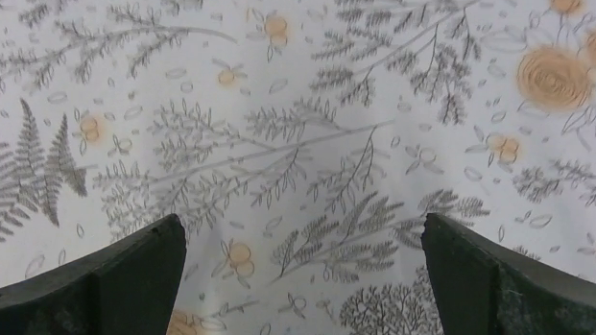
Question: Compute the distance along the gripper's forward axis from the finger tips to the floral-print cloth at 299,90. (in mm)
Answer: about 98 mm

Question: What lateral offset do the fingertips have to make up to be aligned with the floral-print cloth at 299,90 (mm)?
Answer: left: 2 mm

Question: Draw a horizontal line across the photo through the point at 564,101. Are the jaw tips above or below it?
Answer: below

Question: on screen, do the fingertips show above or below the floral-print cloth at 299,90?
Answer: below

